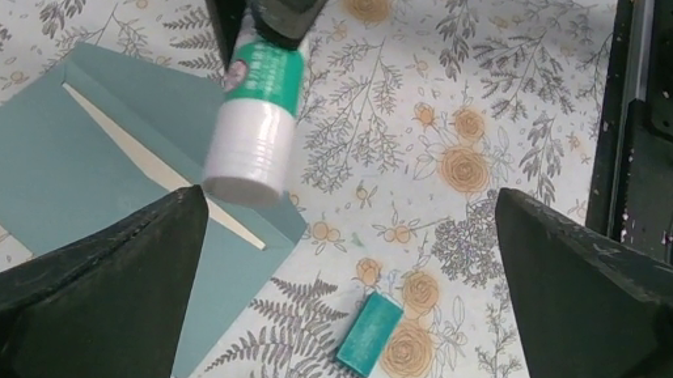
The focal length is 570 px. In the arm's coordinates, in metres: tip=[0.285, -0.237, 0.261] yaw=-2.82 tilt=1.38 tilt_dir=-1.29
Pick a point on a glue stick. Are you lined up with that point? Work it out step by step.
Glue stick: pixel (255, 119)
Spot straight below the gripper: (270, 340)
Offset right in the picture ~ -0.026 m
Offset up in the picture ~ 0.012 m
Picture right, in the arm's axes = (cos(yaw), sin(yaw)) = (cos(-2.82), sin(-2.82)) = (-0.949, -0.316)
Picture up, in the arm's axes = (-sin(yaw), cos(yaw)) = (0.316, -0.949)
Move = offset right * picture right + offset up * picture up = -0.026 * (-0.949, -0.316) + 0.012 * (0.316, -0.949) = (0.028, -0.003) m
Target = tip + move = (0.285, -0.237) + (0.028, -0.003) = (0.313, -0.240) m
Length of the move = sqrt(0.028**2 + (-0.003)**2) = 0.028 m
Lined up (within 0.02 m)? 0.028 >= 0.02, so no
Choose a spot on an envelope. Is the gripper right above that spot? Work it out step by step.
Envelope: pixel (37, 164)
Spot straight below the gripper: (270, 340)
Offset right in the picture ~ -0.165 m
Offset up in the picture ~ 0.107 m
Picture right, in the arm's axes = (cos(yaw), sin(yaw)) = (cos(-2.82), sin(-2.82)) = (-0.949, -0.316)
Picture up, in the arm's axes = (-sin(yaw), cos(yaw)) = (0.316, -0.949)
Move = offset right * picture right + offset up * picture up = -0.165 * (-0.949, -0.316) + 0.107 * (0.316, -0.949) = (0.190, -0.049) m
Target = tip + move = (0.285, -0.237) + (0.190, -0.049) = (0.475, -0.286) m
Length of the move = sqrt(0.190**2 + (-0.049)**2) = 0.196 m
Lined up (within 0.02 m)? 0.196 >= 0.02, so no
